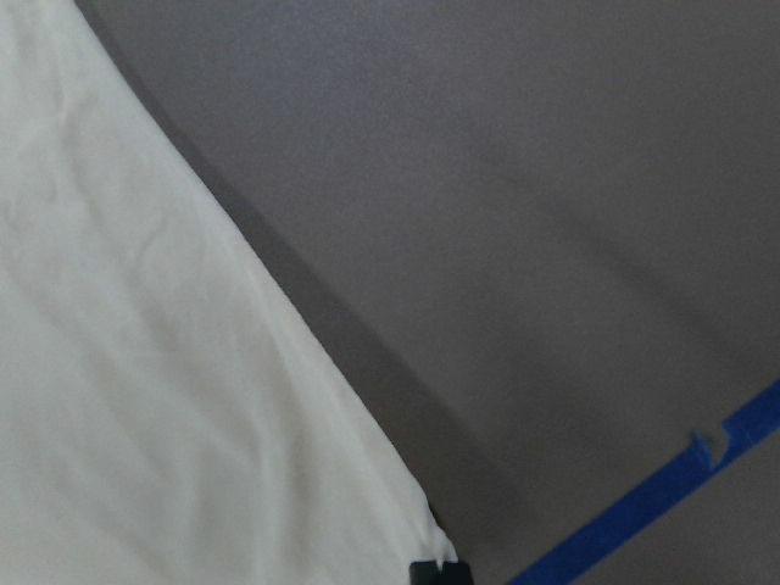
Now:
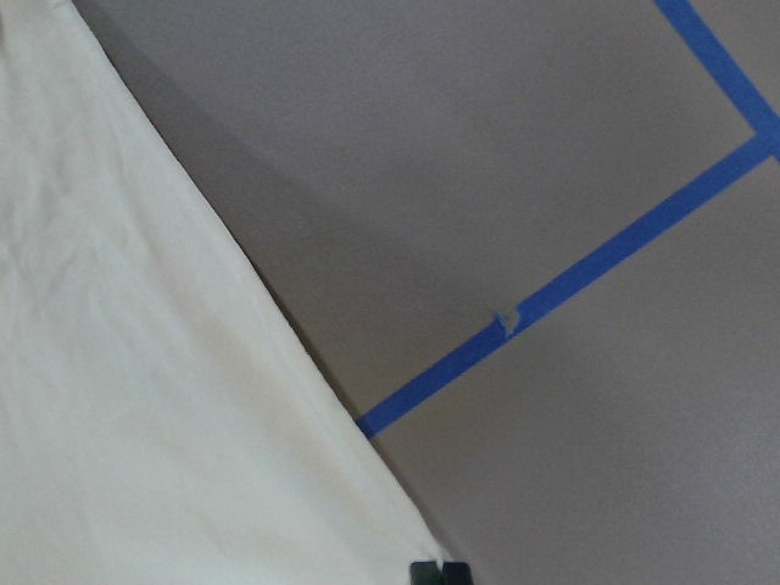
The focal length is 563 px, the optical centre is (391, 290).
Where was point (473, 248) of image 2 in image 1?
[650, 338]
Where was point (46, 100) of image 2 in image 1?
[72, 163]
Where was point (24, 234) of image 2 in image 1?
[31, 331]
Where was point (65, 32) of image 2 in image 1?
[101, 82]
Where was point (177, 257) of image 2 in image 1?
[230, 359]
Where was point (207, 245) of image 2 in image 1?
[272, 342]
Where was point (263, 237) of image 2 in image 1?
[348, 329]
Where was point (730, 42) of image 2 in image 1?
out of view
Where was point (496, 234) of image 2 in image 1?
[683, 319]
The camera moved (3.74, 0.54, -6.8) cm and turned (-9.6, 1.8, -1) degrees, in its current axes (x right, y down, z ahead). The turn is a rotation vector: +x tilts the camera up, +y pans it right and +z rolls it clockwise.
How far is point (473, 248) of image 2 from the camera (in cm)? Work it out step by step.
In image 1: (650, 338)
Lens distortion: small
Corrected for the turn = (650, 338) rotated by (9.6, -1.8, 1) degrees = (629, 248)
Disparity in x = 629 - 473 = 156 px
Pixels from centre = 629 - 391 = 238 px
Depth = (focal length × move right - pixels from centre × move ahead) / disparity = (563 × 3.74 - 238 × (-6.8)) / 156 = (2105.62 - (-1618.4)) / 156 = 3724.02 / 156 = 23.9 cm
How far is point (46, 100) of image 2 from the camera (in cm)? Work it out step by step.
In image 1: (72, 163)
Lens distortion: small
Corrected for the turn = (72, 163) rotated by (9.6, -1.8, 1) degrees = (33, 49)
Disparity in y = 49 - 100 = -51 px
Pixels from centre = 49 - 290 = -241 px
Depth = (focal length × move down - pixels from centre × move ahead) / disparity = (563 × 0.54 - (-241) × (-6.8)) / (-51) = (304.02 - 1638.8) / (-51) = -1334.78 / (-51) = 26.2 cm
